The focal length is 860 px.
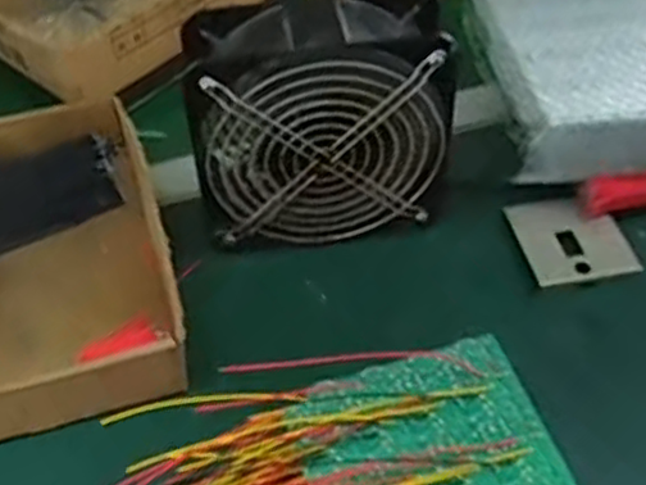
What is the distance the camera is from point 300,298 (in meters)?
0.531

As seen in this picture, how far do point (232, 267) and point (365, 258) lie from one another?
0.279ft

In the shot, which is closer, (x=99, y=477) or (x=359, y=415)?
(x=359, y=415)

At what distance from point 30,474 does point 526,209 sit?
0.338 metres

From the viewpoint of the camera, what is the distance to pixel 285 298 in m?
0.532

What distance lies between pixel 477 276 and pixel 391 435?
15.6cm

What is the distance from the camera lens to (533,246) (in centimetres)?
54.5

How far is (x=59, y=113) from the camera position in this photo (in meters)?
0.596

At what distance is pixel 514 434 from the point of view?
406 millimetres

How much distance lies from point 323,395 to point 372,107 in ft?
0.535

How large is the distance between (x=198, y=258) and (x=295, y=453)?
196mm

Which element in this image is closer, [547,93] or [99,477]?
[99,477]

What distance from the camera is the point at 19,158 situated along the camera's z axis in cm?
60.6

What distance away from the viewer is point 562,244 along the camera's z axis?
1.795 ft

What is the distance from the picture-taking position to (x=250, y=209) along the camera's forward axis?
1.715 feet

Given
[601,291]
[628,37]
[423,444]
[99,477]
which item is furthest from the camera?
[628,37]

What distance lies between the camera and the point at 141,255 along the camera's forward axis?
54.9 cm

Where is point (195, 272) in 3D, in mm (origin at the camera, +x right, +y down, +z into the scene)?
(-82, 19, 547)

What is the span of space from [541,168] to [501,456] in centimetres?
21.3

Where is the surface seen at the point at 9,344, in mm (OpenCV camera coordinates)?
(-188, 61, 506)

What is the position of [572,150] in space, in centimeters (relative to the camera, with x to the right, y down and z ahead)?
(15.1, -5.6, 52.7)

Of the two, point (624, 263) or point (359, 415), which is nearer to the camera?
point (359, 415)

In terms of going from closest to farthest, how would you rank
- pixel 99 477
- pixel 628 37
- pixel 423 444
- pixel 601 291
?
pixel 423 444
pixel 99 477
pixel 601 291
pixel 628 37
